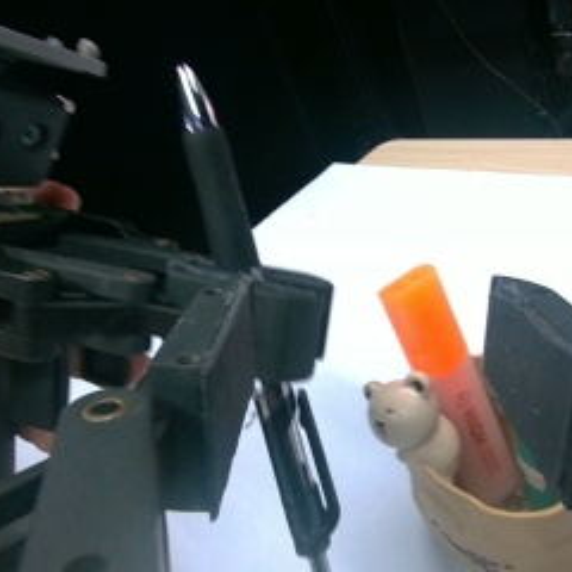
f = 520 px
Query: How wide is the small bear at <411, 425> from the gripper's point of view?
Result: 2.2 centimetres
Query: How long is the small bear at <411, 425>, measured along its longest visible side?
A) 2.1 centimetres
B) 3.5 centimetres
C) 9.9 centimetres
D) 5.9 centimetres
Result: B
Query: How far is the small bear at <411, 425> from me, looking through this camera?
A) 32.1 centimetres
B) 18.3 centimetres
Result: B
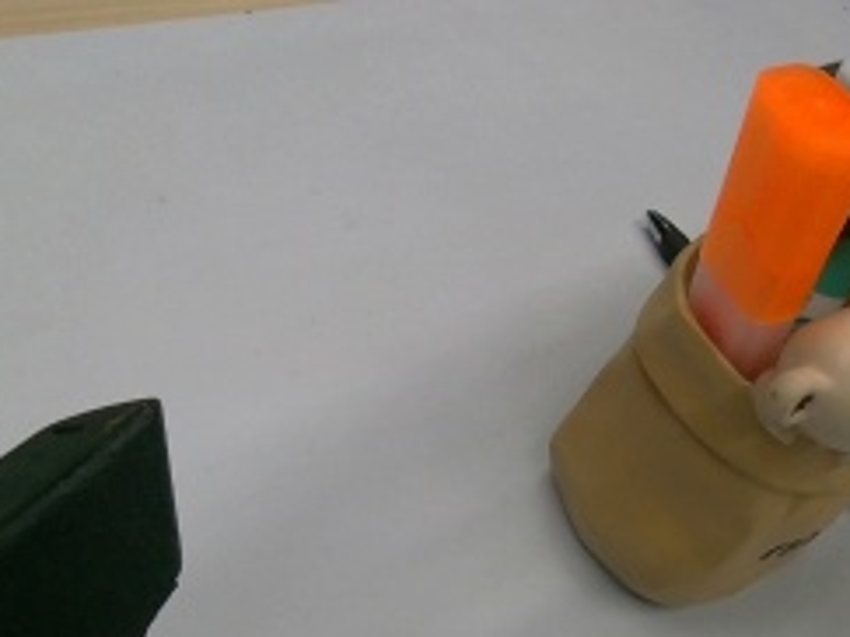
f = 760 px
Query: How wide is the orange highlighter at <809, 145> from the gripper's point of view?
Result: 2.2 centimetres
Query: How long is the orange highlighter at <809, 145>, measured along its longest visible side?
A) 9.9 centimetres
B) 2.7 centimetres
C) 5.2 centimetres
Result: C
Query: How far is the cream bear-head charm at <844, 393> from me, looking through this camera?
A) 3.3 centimetres
B) 13.2 centimetres
C) 26.6 centimetres
D) 6.6 centimetres
Result: B
